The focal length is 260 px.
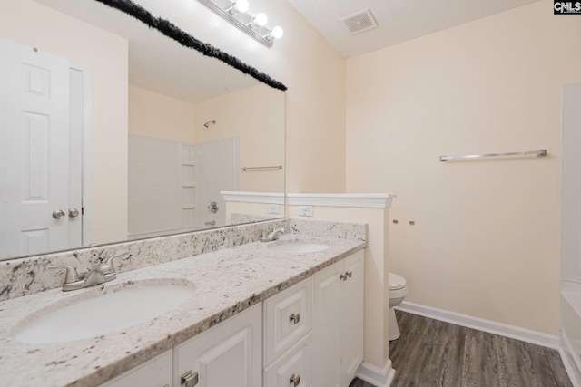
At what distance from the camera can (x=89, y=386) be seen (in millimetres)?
451

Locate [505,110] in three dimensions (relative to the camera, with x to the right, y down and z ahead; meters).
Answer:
(1.67, -0.65, 2.05)

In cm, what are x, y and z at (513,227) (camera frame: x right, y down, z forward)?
(172, 27, 204)

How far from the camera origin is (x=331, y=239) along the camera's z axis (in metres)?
1.65

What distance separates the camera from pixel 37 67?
82cm

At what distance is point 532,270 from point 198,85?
2.61 meters

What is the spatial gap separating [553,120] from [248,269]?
2.37 meters

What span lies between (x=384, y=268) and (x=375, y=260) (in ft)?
0.22

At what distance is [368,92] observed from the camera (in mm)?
2695

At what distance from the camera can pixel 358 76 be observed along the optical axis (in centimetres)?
276

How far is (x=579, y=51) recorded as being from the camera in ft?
5.97

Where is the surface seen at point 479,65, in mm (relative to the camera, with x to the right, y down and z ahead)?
(1541, -1042, 2152)

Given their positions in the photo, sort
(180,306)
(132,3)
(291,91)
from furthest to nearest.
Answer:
(291,91) → (132,3) → (180,306)

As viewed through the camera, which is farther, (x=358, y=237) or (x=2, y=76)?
(x=358, y=237)

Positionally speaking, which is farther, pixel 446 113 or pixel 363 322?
pixel 446 113

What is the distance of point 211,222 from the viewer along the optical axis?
138cm

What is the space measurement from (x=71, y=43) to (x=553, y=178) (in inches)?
112

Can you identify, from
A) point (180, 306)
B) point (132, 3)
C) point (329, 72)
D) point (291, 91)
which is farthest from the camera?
point (329, 72)

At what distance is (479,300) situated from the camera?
2160 mm

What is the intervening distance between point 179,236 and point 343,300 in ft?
2.81

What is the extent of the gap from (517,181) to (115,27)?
2661 mm

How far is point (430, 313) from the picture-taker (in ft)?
7.70
